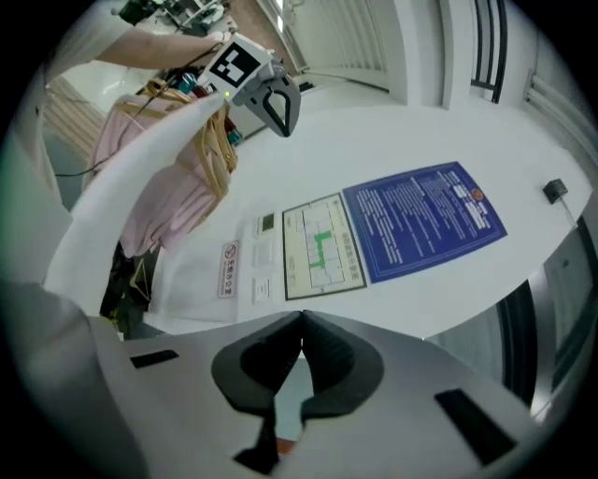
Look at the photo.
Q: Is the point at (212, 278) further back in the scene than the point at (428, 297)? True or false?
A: True
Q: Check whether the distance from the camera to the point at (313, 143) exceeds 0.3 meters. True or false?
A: True
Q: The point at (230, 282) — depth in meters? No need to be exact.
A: 0.53 meters
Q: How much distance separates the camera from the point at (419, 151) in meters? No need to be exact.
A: 0.38 meters
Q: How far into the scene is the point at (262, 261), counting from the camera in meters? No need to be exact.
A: 0.44 meters
